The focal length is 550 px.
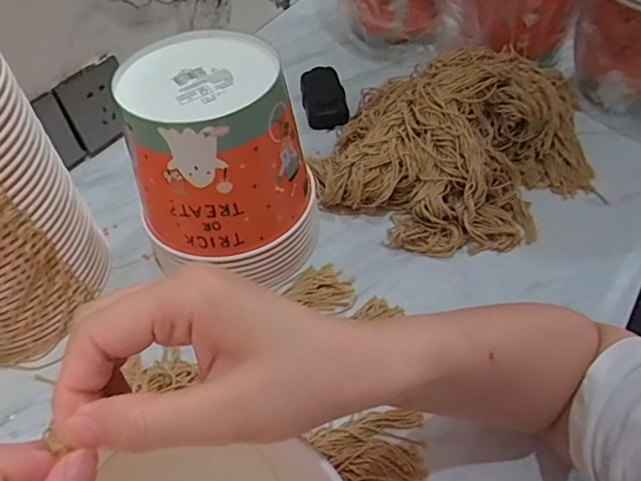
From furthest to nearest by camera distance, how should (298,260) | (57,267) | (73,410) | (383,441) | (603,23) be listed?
(603,23) → (298,260) → (57,267) → (383,441) → (73,410)

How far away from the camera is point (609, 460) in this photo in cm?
30.6

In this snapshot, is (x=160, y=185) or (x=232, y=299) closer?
(x=232, y=299)

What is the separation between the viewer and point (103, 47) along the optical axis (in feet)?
2.07

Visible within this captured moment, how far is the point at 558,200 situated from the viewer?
571mm

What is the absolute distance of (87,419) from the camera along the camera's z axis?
0.669 ft

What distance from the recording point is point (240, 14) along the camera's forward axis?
796 millimetres

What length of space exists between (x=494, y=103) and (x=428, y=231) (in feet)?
0.51

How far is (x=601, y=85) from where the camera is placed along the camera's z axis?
65.0cm

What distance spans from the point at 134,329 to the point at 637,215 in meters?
0.54

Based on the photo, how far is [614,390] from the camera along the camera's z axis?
315 millimetres

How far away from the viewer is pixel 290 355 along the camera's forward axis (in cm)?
21.0

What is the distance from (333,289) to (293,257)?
0.05 metres

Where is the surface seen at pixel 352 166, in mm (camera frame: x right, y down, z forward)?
(33, -75, 557)

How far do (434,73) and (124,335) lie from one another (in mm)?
480

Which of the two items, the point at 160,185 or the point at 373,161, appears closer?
the point at 160,185

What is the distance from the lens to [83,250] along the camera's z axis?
0.50 m

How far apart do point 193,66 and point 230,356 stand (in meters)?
0.31

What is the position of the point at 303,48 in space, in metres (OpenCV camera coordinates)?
(-0.026, -0.299, 0.859)

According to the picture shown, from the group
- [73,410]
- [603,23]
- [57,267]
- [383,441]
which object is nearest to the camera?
[73,410]

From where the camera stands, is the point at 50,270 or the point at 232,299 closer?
the point at 232,299

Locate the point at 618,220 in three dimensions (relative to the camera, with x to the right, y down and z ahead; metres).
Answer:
(0.305, -0.021, 0.563)

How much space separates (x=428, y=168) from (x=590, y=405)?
28.9cm
